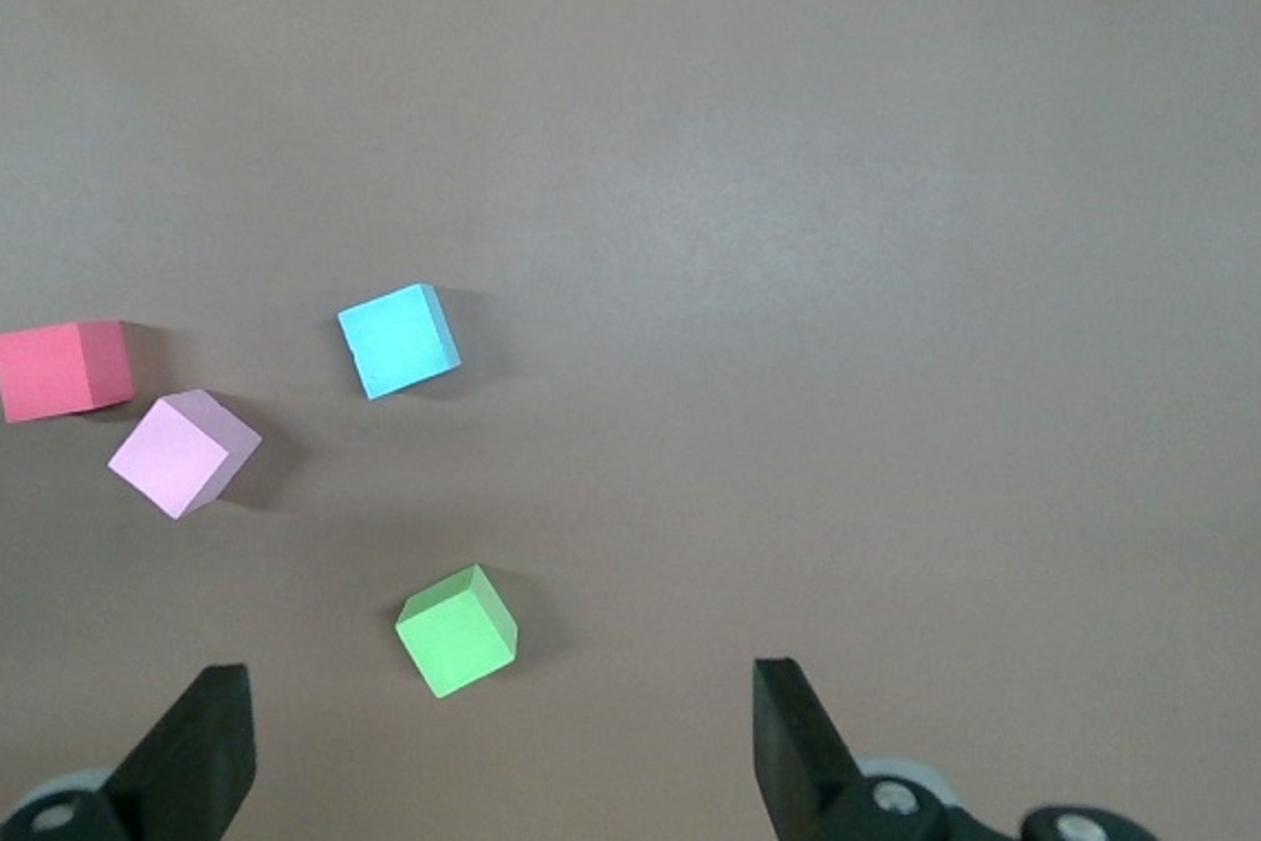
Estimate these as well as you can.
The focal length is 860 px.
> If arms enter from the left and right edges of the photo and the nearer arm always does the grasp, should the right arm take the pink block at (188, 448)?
no
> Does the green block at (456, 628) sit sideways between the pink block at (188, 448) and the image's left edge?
no
